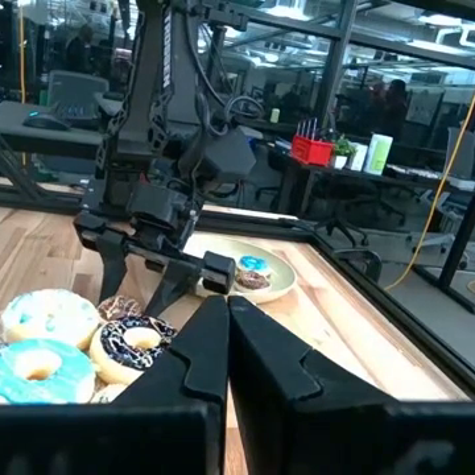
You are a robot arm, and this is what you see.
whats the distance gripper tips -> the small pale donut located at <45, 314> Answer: ~29.8 centimetres
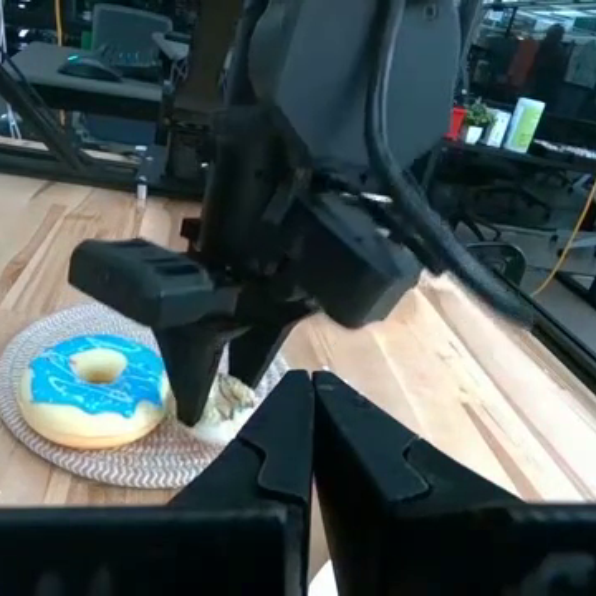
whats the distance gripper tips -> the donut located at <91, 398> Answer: ~21.0 centimetres
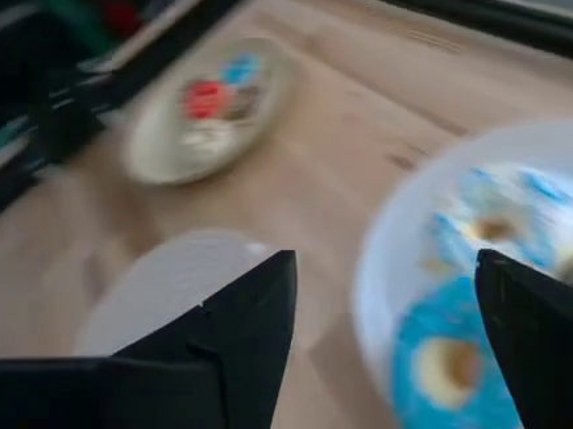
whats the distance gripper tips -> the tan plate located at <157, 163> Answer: ~39.0 centimetres
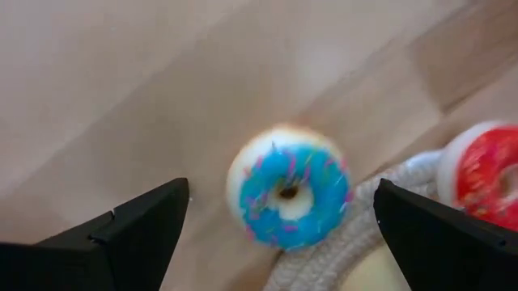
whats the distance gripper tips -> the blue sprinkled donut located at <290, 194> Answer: ~0.2 centimetres
